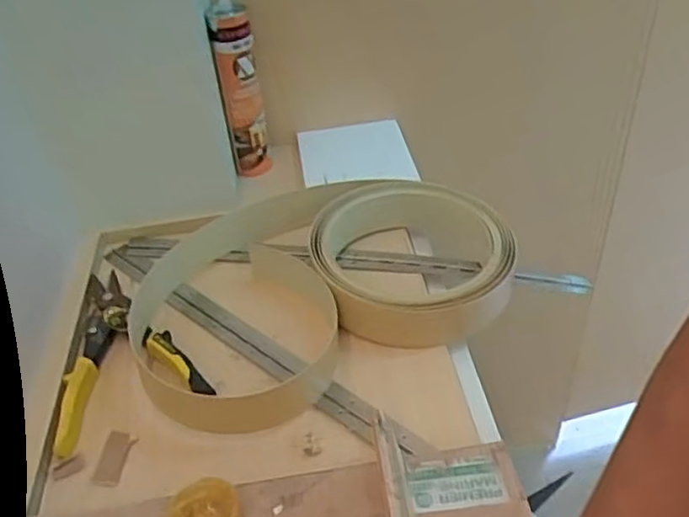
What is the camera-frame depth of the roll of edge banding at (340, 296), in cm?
70.7
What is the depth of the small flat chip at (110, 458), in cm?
57.7
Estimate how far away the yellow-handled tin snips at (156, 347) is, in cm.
65.9
